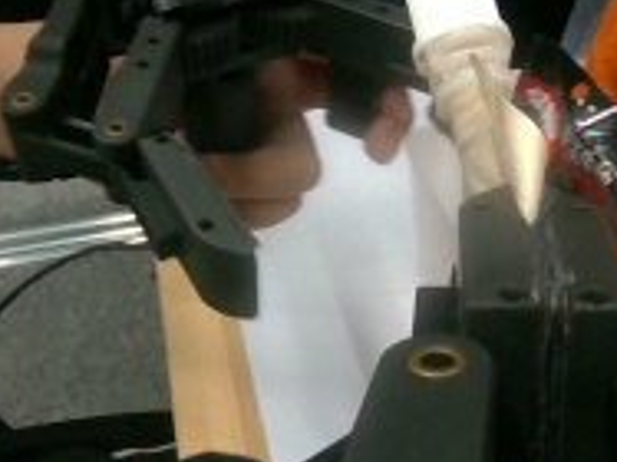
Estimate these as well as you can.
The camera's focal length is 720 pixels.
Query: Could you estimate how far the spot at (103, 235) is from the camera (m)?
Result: 1.477
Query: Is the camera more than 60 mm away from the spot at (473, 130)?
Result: Yes.
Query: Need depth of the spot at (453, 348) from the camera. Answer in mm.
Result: 71
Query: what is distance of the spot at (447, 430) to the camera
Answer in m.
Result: 0.061
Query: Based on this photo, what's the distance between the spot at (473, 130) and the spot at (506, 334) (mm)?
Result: 37
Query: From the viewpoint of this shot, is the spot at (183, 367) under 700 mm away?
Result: Yes.
